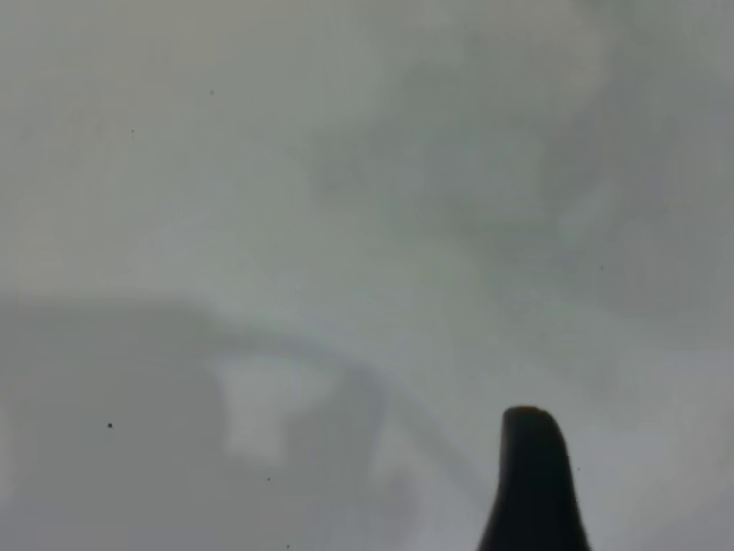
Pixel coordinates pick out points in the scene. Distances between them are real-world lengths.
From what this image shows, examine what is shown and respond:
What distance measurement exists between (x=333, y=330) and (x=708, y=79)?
194 millimetres

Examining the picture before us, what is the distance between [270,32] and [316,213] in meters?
0.07

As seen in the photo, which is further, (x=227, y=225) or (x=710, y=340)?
(x=710, y=340)

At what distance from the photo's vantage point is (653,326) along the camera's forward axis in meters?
0.34

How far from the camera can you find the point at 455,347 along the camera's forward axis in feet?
1.03

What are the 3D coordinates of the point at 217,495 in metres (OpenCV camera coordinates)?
(-0.049, 0.073, 0.286)

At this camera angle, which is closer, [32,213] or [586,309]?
[32,213]

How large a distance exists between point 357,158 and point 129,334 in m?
0.10

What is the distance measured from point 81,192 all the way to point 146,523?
4.27 inches

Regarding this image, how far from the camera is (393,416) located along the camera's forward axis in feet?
1.00

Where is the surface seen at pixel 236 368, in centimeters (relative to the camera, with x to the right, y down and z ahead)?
(-4.4, 3.1, 29.1)

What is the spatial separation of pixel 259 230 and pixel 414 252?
2.24 inches

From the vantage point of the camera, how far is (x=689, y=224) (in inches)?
13.68

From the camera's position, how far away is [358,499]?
29.9 cm

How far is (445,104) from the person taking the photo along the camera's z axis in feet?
1.05

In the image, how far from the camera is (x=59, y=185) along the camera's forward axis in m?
0.28

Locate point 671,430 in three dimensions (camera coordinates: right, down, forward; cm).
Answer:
(12.1, 6.2, 33.8)

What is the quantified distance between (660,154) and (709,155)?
24 millimetres

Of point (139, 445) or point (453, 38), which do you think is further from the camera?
point (453, 38)

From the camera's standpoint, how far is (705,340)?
13.59 inches

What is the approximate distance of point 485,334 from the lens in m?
0.32
